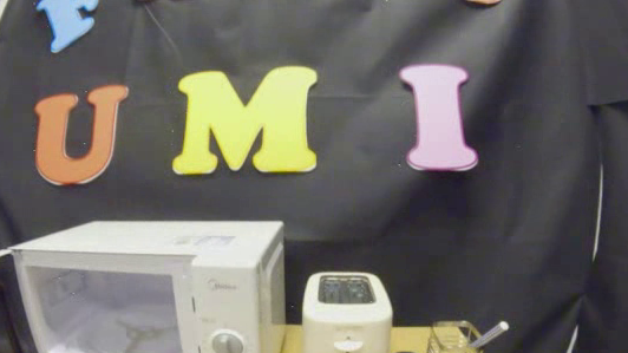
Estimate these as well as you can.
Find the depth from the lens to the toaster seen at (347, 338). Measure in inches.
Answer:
18.1 in
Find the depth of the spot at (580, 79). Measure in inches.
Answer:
32.8 in
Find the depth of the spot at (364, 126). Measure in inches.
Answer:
35.0 in
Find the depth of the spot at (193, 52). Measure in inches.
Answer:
36.0 in
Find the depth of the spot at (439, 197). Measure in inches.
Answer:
34.0 in
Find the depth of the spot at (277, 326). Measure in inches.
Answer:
23.0 in
